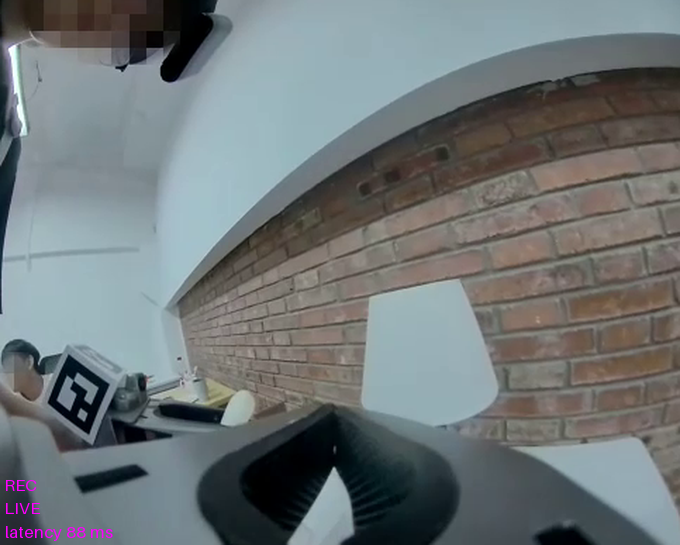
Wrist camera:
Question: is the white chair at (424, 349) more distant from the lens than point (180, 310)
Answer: No.

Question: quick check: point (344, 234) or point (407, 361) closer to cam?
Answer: point (407, 361)

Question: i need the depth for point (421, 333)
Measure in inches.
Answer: 9.3

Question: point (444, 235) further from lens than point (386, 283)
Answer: No.

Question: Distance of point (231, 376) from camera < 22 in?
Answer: No.

